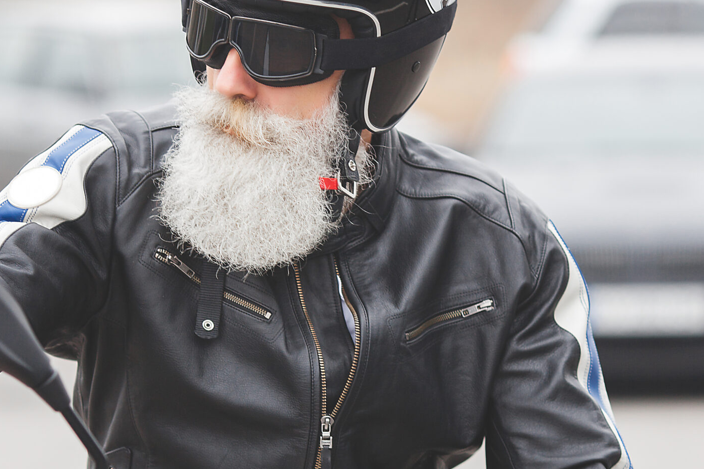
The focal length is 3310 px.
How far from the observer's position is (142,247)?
439 cm

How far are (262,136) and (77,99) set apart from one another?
62.4 feet

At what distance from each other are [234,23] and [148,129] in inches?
19.3

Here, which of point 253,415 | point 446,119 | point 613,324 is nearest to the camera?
point 253,415

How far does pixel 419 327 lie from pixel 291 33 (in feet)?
1.60

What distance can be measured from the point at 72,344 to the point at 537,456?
700 millimetres

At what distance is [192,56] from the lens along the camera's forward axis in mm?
4307

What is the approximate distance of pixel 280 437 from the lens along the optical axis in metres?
4.25

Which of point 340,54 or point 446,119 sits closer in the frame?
point 340,54

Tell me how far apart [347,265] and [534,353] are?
28cm

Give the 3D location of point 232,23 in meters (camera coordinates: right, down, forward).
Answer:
(-0.15, -0.26, 4.15)

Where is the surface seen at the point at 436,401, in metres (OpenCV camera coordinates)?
(0.11, 0.22, 4.45)

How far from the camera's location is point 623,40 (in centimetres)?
2923

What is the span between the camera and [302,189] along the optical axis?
4289 millimetres

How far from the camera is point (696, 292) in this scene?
15.4m

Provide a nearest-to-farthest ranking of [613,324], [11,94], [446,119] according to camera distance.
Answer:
[613,324] < [11,94] < [446,119]

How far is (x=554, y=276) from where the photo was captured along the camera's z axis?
4.59m

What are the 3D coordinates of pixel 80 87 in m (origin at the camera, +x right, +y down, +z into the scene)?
(-1.90, -1.03, 23.27)

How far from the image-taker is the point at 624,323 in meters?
15.4

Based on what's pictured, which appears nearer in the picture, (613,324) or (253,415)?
(253,415)

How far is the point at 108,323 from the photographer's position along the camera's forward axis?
445cm

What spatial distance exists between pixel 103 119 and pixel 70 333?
1.05 feet

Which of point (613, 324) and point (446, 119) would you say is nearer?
point (613, 324)
